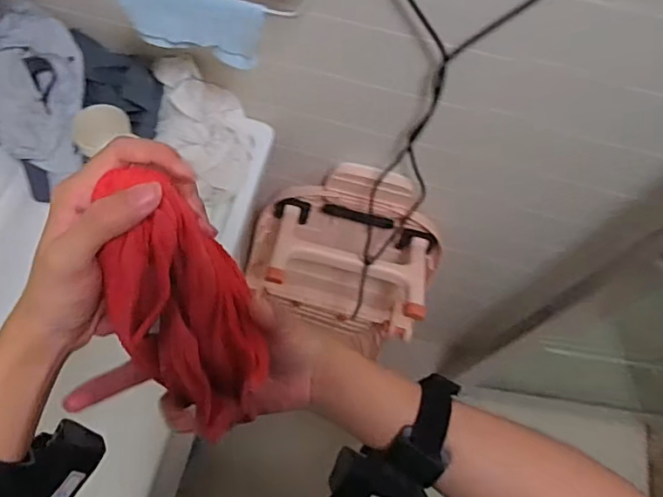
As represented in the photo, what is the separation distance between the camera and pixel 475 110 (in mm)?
1093

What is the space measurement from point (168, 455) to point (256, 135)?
0.665 m

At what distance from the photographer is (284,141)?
2.981 feet

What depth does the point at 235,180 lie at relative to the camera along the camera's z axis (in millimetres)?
795

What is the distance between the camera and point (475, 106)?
1.088 metres

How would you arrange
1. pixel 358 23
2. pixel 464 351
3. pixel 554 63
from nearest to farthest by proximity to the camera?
pixel 358 23 → pixel 554 63 → pixel 464 351

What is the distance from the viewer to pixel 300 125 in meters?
0.872

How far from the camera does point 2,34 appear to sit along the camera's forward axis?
2.228 ft

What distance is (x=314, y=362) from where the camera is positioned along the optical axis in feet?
1.225

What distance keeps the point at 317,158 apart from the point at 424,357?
74.6cm

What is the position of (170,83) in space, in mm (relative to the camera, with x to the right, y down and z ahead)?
(-251, -258, 791)

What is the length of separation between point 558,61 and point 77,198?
86.2 cm

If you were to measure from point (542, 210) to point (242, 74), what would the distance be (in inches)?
24.68

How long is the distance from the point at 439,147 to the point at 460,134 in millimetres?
64

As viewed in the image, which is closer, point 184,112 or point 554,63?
point 184,112

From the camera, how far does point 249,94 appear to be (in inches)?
32.18

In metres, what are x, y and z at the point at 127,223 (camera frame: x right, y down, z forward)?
(-0.101, -0.013, 0.255)

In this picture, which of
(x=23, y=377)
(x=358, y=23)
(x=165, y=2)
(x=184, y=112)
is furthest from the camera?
(x=184, y=112)

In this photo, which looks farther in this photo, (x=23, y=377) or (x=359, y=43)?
(x=359, y=43)

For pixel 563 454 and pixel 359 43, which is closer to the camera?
pixel 563 454

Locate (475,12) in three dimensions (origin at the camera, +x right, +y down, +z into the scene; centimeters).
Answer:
(17.2, -28.7, 65.2)

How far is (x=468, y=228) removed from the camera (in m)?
1.236

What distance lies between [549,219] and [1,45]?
0.966 m
